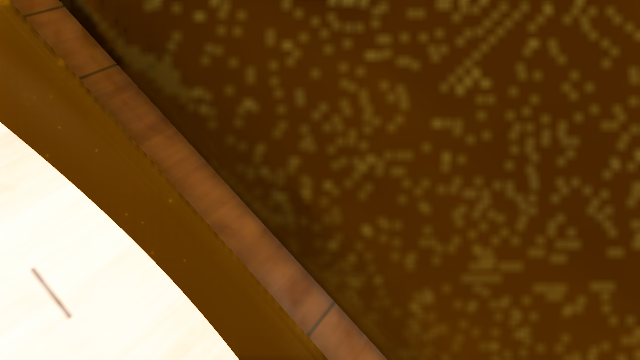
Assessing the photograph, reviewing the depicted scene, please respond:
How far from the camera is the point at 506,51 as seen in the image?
2.96 inches

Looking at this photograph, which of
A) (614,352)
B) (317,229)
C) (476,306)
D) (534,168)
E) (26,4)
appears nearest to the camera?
(534,168)

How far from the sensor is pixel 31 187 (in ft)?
1.772

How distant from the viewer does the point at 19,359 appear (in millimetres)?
443

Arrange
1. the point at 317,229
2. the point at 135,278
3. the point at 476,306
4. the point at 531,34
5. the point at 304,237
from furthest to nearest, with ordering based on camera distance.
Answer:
the point at 135,278 → the point at 304,237 → the point at 317,229 → the point at 476,306 → the point at 531,34

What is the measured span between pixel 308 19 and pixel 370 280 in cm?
29.1

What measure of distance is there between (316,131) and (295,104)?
0.082ft

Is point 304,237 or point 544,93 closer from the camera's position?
point 544,93

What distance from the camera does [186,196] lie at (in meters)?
0.616

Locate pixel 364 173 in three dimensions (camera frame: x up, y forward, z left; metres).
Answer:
(0.005, 0.170, -0.032)

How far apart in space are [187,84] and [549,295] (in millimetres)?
418

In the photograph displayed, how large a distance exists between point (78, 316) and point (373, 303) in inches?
23.26

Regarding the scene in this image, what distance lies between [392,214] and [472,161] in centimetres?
8.0

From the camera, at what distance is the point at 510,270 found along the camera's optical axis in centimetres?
13.1

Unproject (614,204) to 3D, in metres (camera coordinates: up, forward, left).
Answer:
(-0.008, 0.080, -0.099)

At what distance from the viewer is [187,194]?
2.027 feet

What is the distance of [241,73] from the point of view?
0.205 m

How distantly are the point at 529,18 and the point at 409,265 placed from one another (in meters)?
0.186

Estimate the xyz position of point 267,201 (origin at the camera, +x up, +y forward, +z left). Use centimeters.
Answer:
(-4.0, 43.9, 9.7)

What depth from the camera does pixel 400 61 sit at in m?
0.101

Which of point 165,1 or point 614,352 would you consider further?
point 165,1

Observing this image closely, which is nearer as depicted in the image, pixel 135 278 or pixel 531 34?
pixel 531 34

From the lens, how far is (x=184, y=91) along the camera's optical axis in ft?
1.209
